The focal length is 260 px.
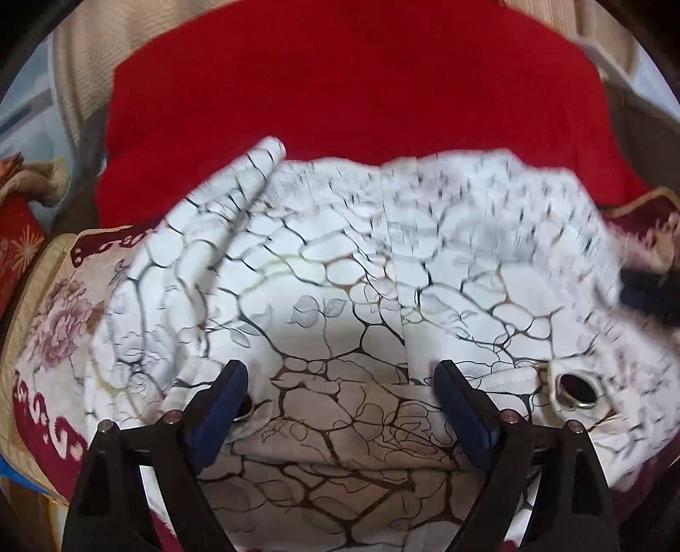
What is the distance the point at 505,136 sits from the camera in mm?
325

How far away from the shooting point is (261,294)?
0.506 ft

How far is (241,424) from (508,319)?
0.502ft

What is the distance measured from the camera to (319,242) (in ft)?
0.591

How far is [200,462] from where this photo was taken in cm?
6.1

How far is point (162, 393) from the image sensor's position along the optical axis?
0.102 meters

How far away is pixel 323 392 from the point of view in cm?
11.6

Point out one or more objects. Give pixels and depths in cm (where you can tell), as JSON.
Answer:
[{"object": "red sofa cover", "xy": [340, 93], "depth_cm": 34.2}, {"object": "floral blanket", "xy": [54, 313]}]

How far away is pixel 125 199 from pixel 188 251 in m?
0.456

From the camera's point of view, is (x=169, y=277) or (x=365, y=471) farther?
(x=169, y=277)

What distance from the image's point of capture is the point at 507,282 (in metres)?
0.141

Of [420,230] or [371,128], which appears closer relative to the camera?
[420,230]

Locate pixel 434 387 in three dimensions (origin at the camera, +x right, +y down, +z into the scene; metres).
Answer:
(0.043, 0.043, 0.107)

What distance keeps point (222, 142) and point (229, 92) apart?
0.110 metres

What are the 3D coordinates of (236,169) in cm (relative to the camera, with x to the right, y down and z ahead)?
(-9.4, -11.1, 20.8)

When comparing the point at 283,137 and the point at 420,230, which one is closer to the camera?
the point at 420,230

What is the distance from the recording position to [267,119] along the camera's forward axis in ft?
1.164

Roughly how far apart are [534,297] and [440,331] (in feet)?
0.232
